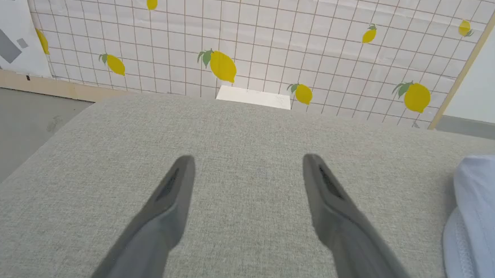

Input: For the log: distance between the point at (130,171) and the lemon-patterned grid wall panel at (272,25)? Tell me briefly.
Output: It comes to 60.4 centimetres.
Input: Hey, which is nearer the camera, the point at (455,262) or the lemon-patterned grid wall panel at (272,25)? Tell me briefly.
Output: That's the point at (455,262).
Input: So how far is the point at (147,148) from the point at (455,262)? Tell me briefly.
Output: They're about 25.0 centimetres apart.
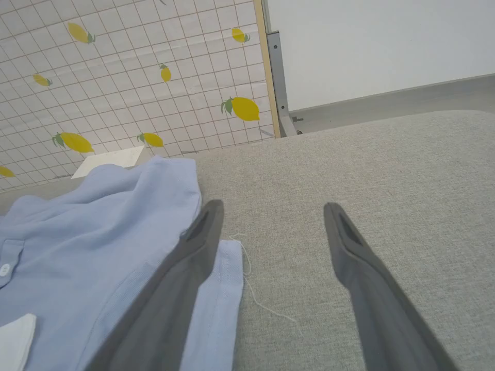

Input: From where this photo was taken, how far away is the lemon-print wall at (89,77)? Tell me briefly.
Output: Estimated at 70.2 centimetres.
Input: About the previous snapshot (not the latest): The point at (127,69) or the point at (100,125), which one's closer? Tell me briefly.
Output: The point at (100,125) is nearer.
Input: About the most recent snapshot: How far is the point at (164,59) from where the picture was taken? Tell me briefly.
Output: It's 67.5 centimetres away.
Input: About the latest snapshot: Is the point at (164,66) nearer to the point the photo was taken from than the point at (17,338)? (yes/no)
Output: No
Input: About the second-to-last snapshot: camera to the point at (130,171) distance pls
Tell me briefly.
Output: Estimated at 22.5 centimetres.
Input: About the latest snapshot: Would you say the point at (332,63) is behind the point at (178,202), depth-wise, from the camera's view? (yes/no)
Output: Yes
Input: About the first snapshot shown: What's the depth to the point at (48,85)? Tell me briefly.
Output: Roughly 86.0 centimetres.
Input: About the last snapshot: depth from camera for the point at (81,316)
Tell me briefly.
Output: Close to 19.9 centimetres.
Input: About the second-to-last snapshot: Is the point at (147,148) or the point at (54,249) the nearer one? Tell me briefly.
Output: the point at (54,249)
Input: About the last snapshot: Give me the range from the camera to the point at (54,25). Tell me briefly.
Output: Around 61.9 centimetres.
